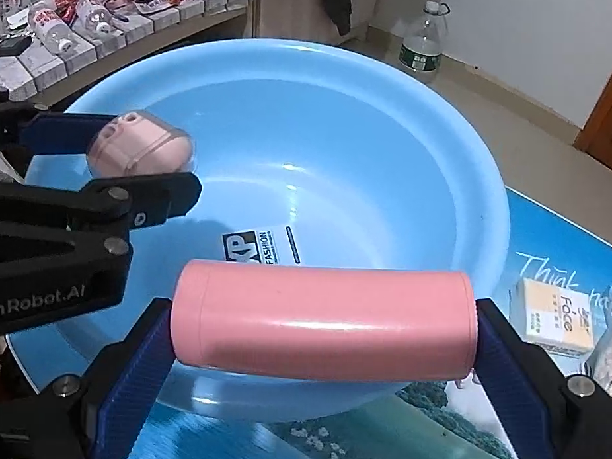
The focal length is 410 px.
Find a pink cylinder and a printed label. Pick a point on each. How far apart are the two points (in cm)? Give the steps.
Pink cylinder: pixel (324, 322), depth ≈ 10.2 cm
Printed label: pixel (255, 249), depth ≈ 26.8 cm
Gap across the image ≈ 4.6 cm
Depth gap = 26.8 - 10.2 = 16.6 cm
Distance = √(gap across the image² + depth gap²) = √(4.6² + 16.6²) = 17.2 cm
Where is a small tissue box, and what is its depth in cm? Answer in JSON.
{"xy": [552, 319], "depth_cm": 22.9}
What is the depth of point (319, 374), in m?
0.103
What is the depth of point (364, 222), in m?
0.287
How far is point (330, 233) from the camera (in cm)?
28.5
